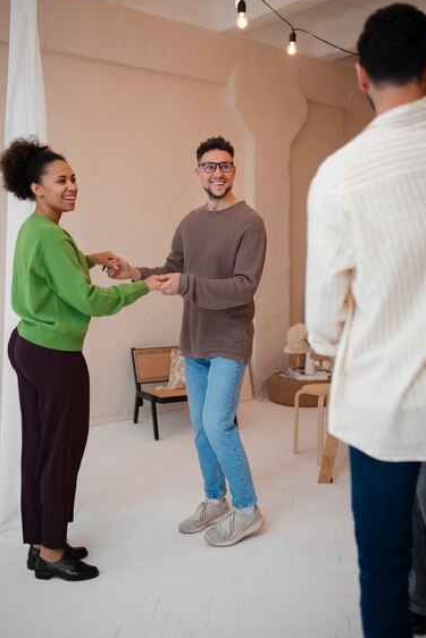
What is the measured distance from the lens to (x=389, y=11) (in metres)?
1.66

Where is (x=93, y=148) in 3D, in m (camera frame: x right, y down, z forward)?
(-0.96, -1.37, 5.74)

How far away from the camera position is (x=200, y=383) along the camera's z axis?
345 cm

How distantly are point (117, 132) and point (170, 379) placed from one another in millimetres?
2071

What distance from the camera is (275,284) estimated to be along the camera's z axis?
719cm

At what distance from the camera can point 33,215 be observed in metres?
2.96

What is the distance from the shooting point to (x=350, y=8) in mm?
6881

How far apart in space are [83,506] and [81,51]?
3456mm

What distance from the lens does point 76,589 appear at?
9.71 ft

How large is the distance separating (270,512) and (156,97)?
380 cm

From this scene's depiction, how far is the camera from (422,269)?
1677mm

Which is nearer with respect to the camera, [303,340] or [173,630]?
[173,630]

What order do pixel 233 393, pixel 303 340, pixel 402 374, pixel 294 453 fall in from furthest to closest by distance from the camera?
pixel 303 340 > pixel 294 453 > pixel 233 393 > pixel 402 374

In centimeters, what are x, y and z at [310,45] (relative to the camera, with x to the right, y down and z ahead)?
(100, -281, 732)

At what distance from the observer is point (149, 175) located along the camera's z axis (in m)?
6.13

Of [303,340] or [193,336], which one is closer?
[193,336]

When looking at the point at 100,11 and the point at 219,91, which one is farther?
the point at 219,91

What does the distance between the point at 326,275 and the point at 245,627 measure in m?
1.53

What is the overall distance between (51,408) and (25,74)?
1688 millimetres

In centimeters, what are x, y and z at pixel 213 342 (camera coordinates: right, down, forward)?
(0, 11, 331)

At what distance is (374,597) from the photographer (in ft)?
5.96

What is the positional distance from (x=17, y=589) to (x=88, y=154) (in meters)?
3.65

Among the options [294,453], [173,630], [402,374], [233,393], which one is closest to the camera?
[402,374]
